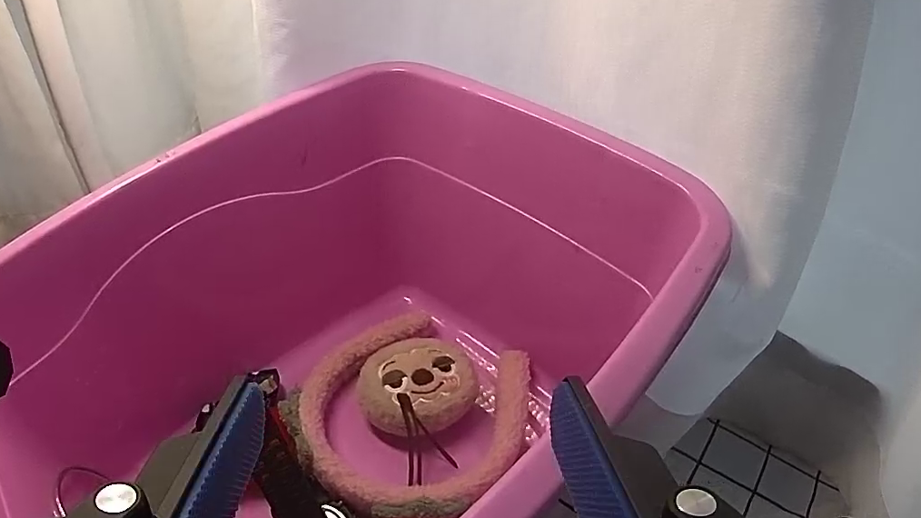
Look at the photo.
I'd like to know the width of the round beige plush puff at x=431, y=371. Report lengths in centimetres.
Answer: 7.6cm
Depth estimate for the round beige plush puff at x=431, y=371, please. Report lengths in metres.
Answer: 0.348m
